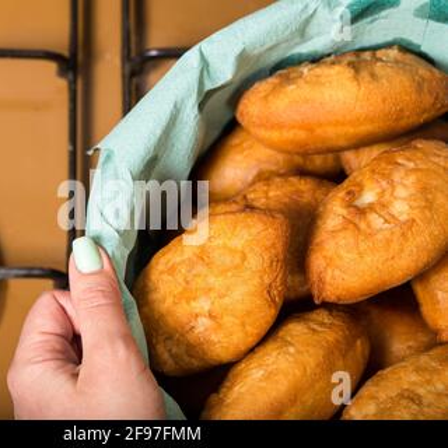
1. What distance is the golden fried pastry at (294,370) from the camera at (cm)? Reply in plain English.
The depth of the golden fried pastry at (294,370) is 59.4 cm.
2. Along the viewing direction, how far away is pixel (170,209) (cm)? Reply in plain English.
From the lens, pixel (170,209) is about 68.4 cm away.
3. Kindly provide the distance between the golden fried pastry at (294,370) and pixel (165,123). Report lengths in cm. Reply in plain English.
The distance from the golden fried pastry at (294,370) to pixel (165,123) is 17.1 cm.
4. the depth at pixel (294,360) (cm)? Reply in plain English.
The z-distance from the camera to pixel (294,360) is 59.7 cm.
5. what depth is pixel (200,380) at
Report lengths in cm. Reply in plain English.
Pixel (200,380) sits 66.0 cm from the camera.
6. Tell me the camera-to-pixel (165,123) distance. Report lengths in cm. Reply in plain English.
Along the camera's viewing axis, pixel (165,123) is 65.9 cm out.
